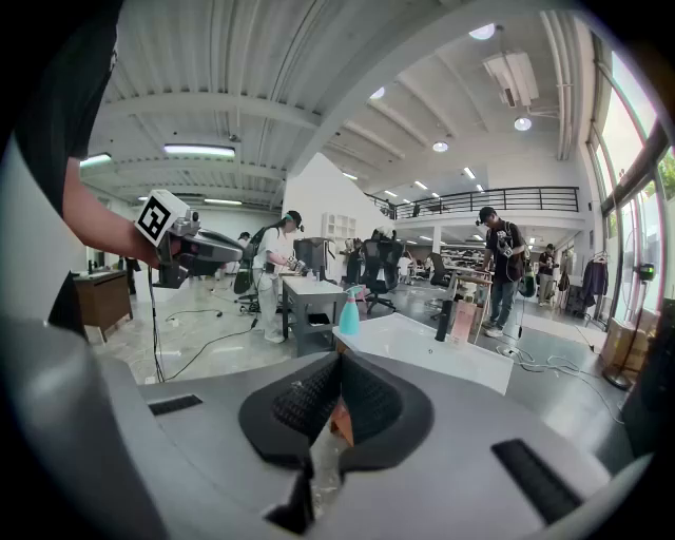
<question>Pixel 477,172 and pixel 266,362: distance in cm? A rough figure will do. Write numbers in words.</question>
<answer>nine hundred forty-nine centimetres</answer>
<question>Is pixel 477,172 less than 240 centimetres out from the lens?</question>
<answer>no</answer>
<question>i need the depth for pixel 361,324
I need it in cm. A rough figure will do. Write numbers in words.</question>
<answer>seventy-three centimetres</answer>
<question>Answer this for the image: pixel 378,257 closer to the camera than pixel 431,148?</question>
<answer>yes</answer>
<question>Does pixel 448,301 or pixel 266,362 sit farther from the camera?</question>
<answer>pixel 266,362</answer>
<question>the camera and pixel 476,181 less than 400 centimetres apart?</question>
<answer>no</answer>
